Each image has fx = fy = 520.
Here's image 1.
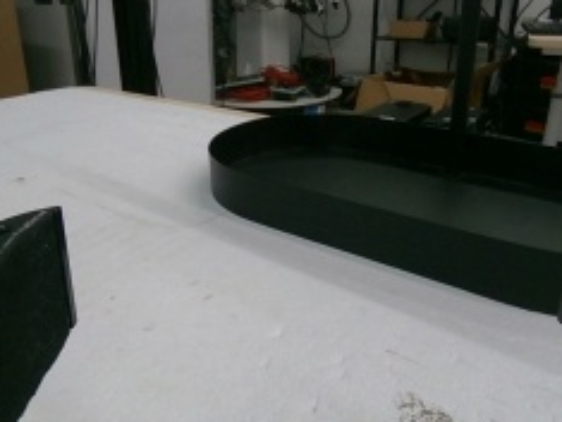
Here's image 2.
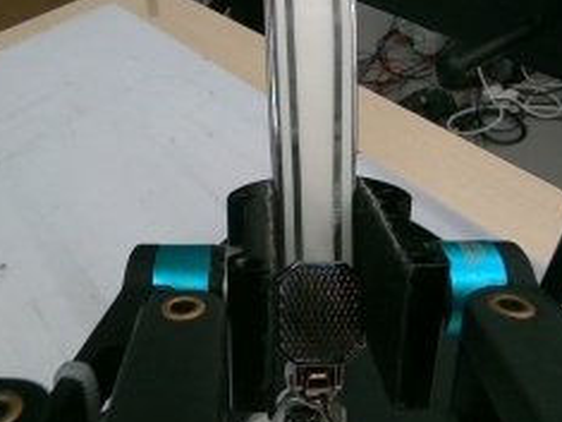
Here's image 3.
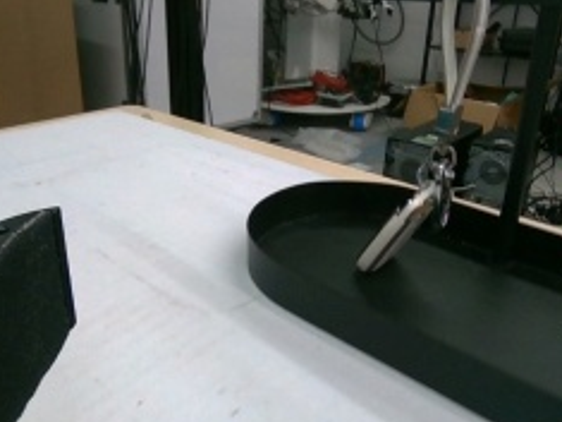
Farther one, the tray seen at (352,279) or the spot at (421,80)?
The spot at (421,80).
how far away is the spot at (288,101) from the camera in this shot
Approx. 3.1 m.
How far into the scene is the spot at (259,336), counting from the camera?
Approx. 0.3 m.
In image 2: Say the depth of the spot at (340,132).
Approx. 0.1 m.
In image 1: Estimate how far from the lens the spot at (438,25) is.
Approx. 3.0 m.
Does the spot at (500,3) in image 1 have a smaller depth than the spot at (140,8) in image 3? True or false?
False.
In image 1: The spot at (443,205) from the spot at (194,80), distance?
Approx. 2.6 m.
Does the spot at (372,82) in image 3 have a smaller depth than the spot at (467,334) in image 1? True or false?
False.
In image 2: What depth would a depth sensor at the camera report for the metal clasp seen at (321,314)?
Approx. 0.1 m.
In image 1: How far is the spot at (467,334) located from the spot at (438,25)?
Approx. 3.1 m.
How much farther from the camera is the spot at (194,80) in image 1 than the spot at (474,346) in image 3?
2.5 m.
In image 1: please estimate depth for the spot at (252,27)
Approx. 3.2 m.
